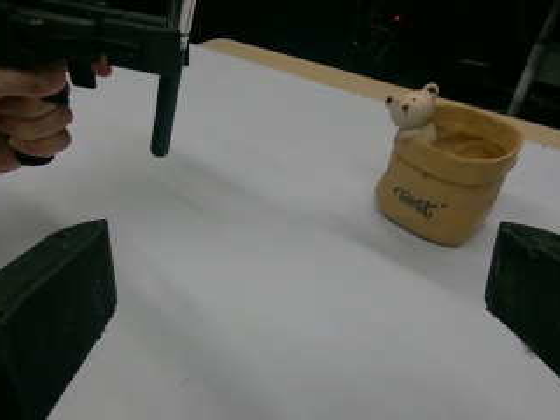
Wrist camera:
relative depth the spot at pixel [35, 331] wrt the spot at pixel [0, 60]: -0.129 m
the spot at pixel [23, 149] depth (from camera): 0.243 m
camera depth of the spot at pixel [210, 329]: 0.233 m
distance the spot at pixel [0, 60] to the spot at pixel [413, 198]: 0.260 m
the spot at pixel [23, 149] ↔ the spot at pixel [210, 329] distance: 0.170 m
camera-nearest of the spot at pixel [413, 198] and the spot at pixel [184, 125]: the spot at pixel [413, 198]
